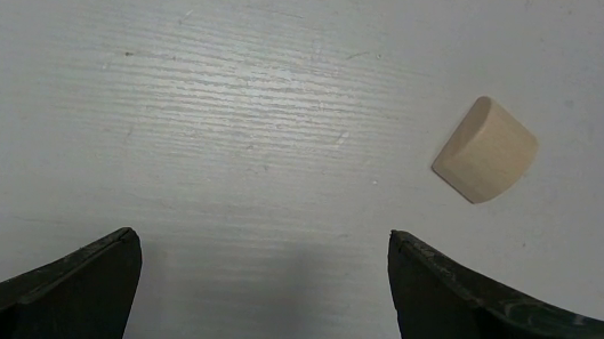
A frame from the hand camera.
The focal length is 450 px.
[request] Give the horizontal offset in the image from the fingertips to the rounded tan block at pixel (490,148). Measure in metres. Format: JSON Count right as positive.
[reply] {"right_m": 0.098}
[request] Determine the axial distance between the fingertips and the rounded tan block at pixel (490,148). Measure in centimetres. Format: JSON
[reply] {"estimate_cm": 5.7}
